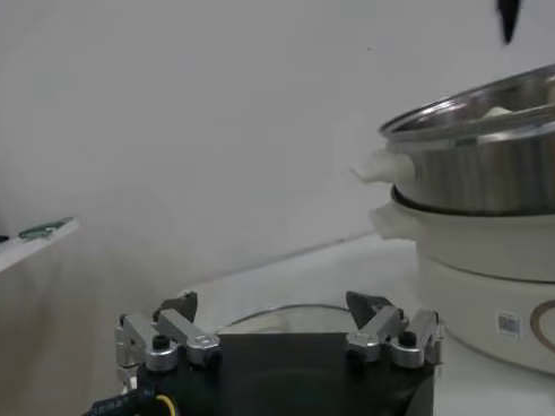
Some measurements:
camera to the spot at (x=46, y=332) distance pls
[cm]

80.9

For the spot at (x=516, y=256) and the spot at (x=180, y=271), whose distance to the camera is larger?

spot at (x=180, y=271)

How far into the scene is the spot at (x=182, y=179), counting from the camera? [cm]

72.4

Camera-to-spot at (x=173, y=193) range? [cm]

73.1

